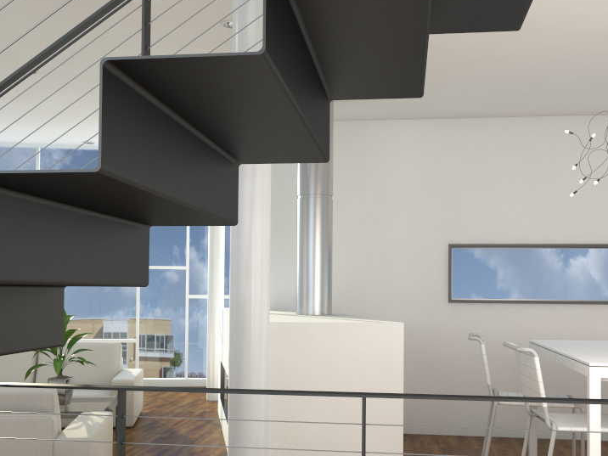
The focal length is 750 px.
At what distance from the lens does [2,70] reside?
16.3 feet

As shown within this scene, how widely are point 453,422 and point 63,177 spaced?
4.43 metres

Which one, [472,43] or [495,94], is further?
[495,94]

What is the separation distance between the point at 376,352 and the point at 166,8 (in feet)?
6.60

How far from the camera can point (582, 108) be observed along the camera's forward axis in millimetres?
4995

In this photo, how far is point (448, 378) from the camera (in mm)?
5165

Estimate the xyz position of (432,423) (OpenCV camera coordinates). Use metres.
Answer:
(0.89, 1.35, 5.15)

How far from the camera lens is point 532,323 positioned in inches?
202

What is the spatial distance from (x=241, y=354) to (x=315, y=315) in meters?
1.76

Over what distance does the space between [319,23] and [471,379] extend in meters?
4.12

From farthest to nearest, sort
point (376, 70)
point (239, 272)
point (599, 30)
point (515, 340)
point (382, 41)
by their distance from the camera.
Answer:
1. point (515, 340)
2. point (599, 30)
3. point (239, 272)
4. point (376, 70)
5. point (382, 41)

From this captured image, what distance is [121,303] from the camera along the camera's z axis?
7626 mm

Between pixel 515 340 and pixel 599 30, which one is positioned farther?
pixel 515 340

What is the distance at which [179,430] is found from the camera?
204 inches

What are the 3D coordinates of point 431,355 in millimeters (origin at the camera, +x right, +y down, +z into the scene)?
(888, 885, 5195)

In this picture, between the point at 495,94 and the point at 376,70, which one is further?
the point at 495,94

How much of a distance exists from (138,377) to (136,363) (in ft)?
6.58

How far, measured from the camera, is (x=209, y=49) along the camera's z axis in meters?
4.50

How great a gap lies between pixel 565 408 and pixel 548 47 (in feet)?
8.26

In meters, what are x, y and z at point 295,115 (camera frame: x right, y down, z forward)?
(-0.02, -0.22, 1.48)

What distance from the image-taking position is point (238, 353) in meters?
2.68

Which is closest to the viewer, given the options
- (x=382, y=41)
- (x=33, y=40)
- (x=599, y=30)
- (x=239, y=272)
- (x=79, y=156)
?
(x=382, y=41)

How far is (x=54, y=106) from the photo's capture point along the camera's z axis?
5.91 meters
